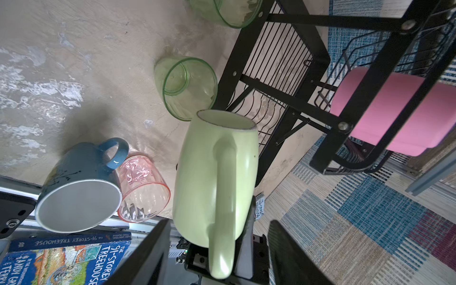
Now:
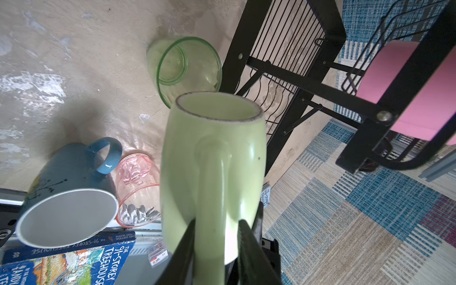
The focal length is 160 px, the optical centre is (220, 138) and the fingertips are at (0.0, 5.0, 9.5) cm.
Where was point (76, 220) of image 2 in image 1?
[83, 210]
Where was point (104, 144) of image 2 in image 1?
[112, 143]
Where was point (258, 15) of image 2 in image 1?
[251, 39]
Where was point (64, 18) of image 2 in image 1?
[89, 38]
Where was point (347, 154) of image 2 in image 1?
[317, 156]
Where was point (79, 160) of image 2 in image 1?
[91, 156]
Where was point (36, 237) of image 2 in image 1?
[50, 220]
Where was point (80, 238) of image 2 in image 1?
[86, 226]
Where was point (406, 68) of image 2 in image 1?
[359, 89]
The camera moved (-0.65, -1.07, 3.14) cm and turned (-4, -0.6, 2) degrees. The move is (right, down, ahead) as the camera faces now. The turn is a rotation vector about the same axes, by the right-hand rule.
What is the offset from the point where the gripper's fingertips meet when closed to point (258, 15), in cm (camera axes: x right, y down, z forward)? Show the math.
In image 1: (251, 39)
Lens distortion: small
With the camera's turn undone = (251, 39) rotated by (4, 0.6, -2) degrees = (250, 21)
Disparity in x = 250 − 258 = -8 px, too small to triangulate
Depth ≈ 23.1 cm
Right of the camera ≈ 5.6 cm
Down from the camera ≈ -16.7 cm
From the fingertips = (right, down, depth) − fingertips = (5.6, -16.7, 23.1) − (0.0, 5.0, 9.5) = (5.6, -21.7, 13.6) cm
Between the fingers? no
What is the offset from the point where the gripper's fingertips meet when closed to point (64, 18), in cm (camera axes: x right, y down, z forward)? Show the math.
In image 1: (89, 38)
Lens distortion: small, but non-square pixels can throw off triangulation
Depth ≈ 16.7 cm
Right of the camera ≈ -16.4 cm
Down from the camera ≈ -11.8 cm
From the fingertips = (right, down, depth) − fingertips = (-16.4, -11.8, 16.7) − (0.0, 5.0, 9.5) = (-16.4, -16.8, 7.2) cm
Between the fingers? no
